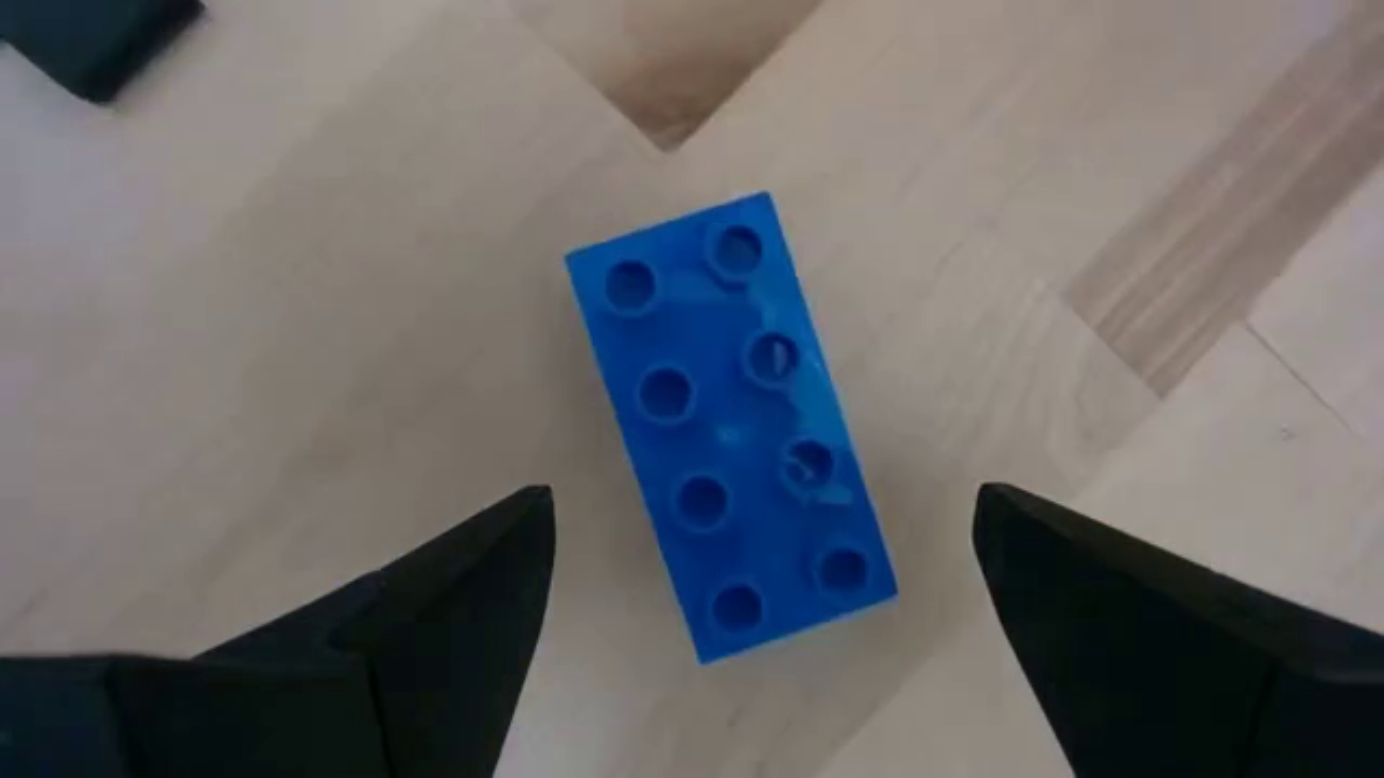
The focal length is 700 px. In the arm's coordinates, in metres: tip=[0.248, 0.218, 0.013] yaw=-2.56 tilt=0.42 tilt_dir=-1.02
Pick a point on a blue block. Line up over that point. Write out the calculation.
Blue block: pixel (732, 424)
Going straight down, the gripper lands at: (760, 514)
Gap right in the image ≈ -0.005 m
Gap up in the image ≈ 0.014 m
Image right, in the arm's axes = (cos(yaw), sin(yaw)) = (cos(-2.56), sin(-2.56)) = (-0.836, -0.549)
Image up, in the arm's axes = (-sin(yaw), cos(yaw)) = (0.549, -0.836)
Move = gap right × image right + gap up × image up = -0.005 × (-0.836, -0.549) + 0.014 × (0.549, -0.836) = (0.012, -0.009) m
Target = tip + move = (0.248, 0.218) + (0.012, -0.009) = (0.260, 0.209) m
Length of the move = √(0.012² + (-0.009)²) = 0.015 m
Lined up before the move (within 0.02 m)? 0.015 < 0.02, so yes
